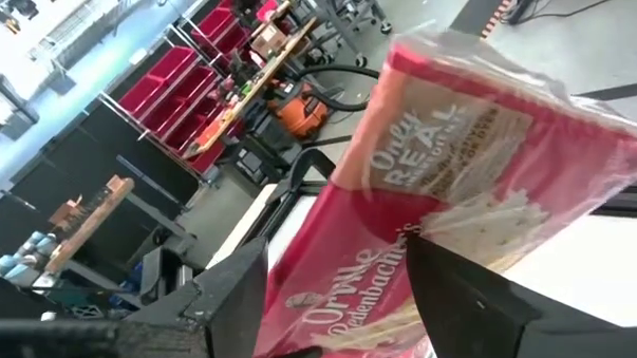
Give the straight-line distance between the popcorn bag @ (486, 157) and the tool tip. ~2.0 inches.
